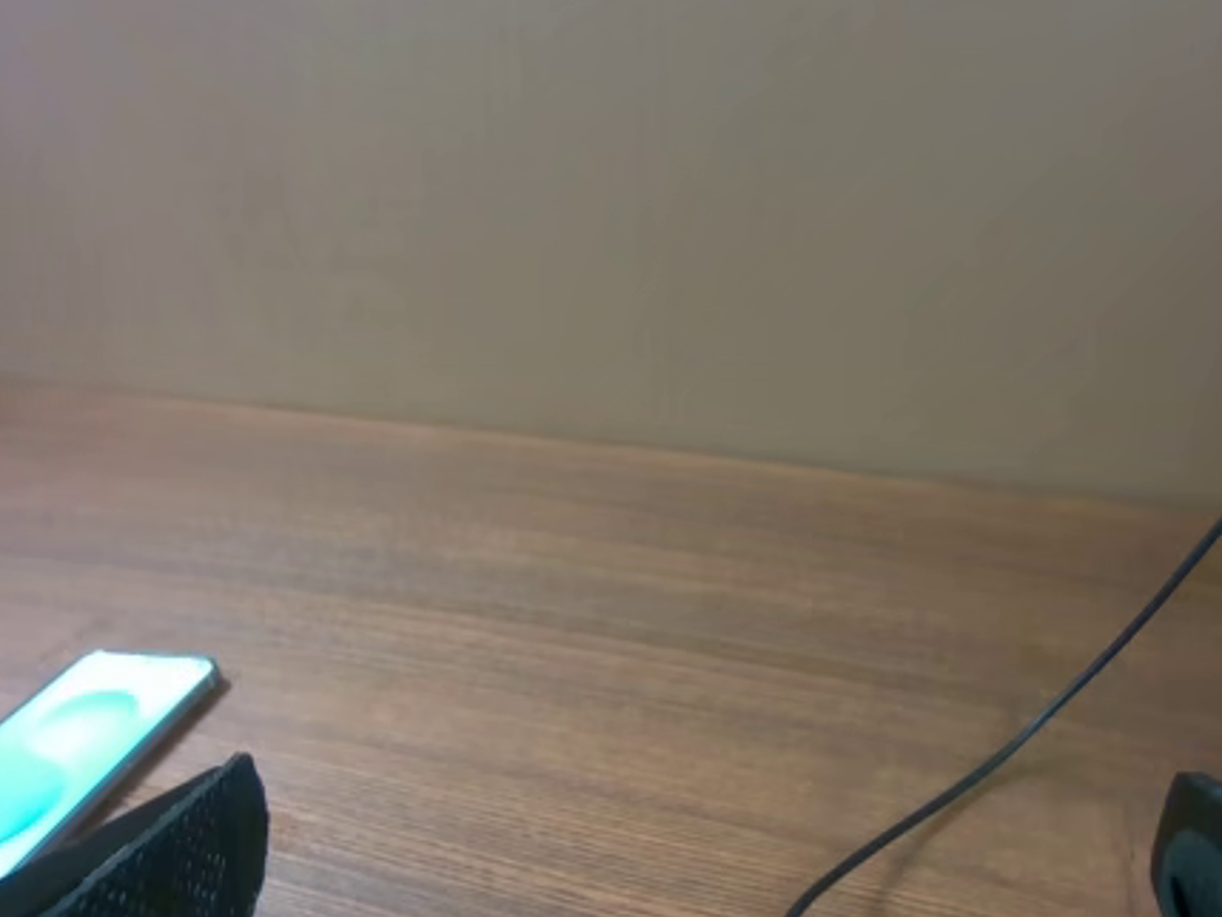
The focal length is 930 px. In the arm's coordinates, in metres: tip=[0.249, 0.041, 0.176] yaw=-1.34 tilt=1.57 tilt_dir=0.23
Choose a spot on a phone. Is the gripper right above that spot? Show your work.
Phone: pixel (32, 776)
Spot straight below the gripper: below the image
Error right in the image ≈ -0.258 m
Error up in the image ≈ 0.196 m
Image right, in the arm's axes = (cos(yaw), sin(yaw)) = (cos(-1.34), sin(-1.34)) = (0.229, -0.973)
Image up, in the arm's axes = (-sin(yaw), cos(yaw)) = (0.973, 0.229)
Move = error right × image right + error up × image up = -0.258 × (0.229, -0.973) + 0.196 × (0.973, 0.229) = (0.132, 0.296) m
Target = tip + move = (0.249, 0.041) + (0.132, 0.296) = (0.381, 0.337) m
Length of the move = √(0.132² + 0.296²) = 0.324 m
Lined up (within 0.02 m)? 0.324 ≥ 0.02, so no
